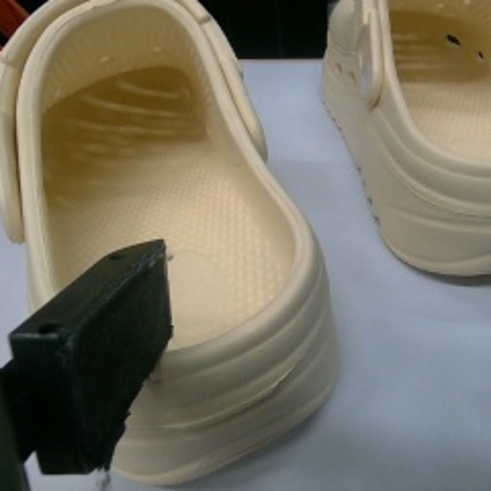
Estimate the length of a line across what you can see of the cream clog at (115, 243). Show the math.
Actual size: about 7.4 cm
Edges: (32, 281), (271, 174)
Size in the image = sqrt((271 - 32)^2 + (281 - 174)^2) = 262 px
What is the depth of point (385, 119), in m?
0.195
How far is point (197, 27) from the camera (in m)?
0.171
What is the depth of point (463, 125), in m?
0.216
